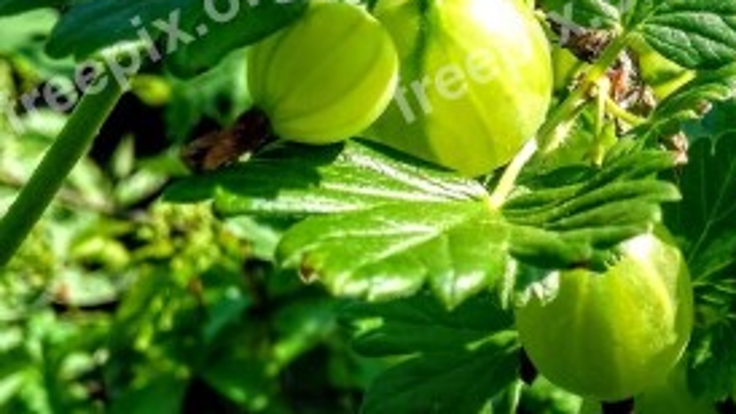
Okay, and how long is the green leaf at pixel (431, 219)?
Approx. 4.0cm
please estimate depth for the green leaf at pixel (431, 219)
Approx. 18.1cm
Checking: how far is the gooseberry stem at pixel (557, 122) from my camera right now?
Approx. 20.7cm
